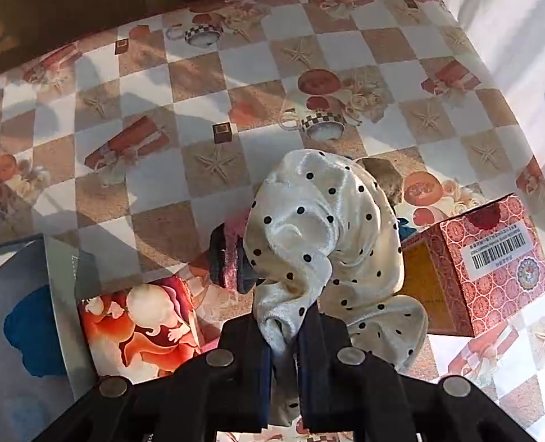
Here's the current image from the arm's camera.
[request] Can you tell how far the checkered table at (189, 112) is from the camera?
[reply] 37.1 cm
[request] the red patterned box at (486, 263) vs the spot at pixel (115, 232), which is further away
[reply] the spot at pixel (115, 232)
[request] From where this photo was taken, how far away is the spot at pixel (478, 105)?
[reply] 38.8 cm
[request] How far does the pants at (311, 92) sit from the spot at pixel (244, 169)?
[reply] not in the image
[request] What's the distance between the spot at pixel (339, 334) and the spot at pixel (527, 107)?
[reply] 46.7 cm
